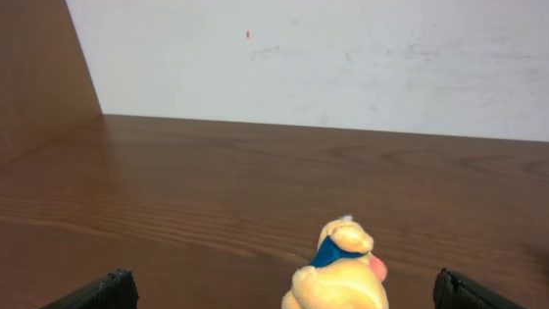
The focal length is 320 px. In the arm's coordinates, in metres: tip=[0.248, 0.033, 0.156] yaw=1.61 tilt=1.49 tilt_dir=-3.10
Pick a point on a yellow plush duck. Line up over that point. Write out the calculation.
Yellow plush duck: pixel (334, 297)
Spot straight below the gripper: below the picture
Error right in the picture ≈ 0.037 m
Error up in the picture ≈ 0.083 m
Picture right, in the arm's axes = (cos(yaw), sin(yaw)) = (cos(1.61), sin(1.61)) = (-0.039, 0.999)
Picture up, in the arm's axes = (-sin(yaw), cos(yaw)) = (-0.999, -0.039)
Move = error right * picture right + error up * picture up = 0.037 * (-0.039, 0.999) + 0.083 * (-0.999, -0.039) = (-0.084, 0.034) m
Target = tip + move = (0.248, 0.033) + (-0.084, 0.034) = (0.164, 0.067) m
Distance to move = sqrt((-0.084)^2 + 0.034^2) = 0.091 m
Lined up to begin with (within 0.02 m)? 0.091 >= 0.02, so no
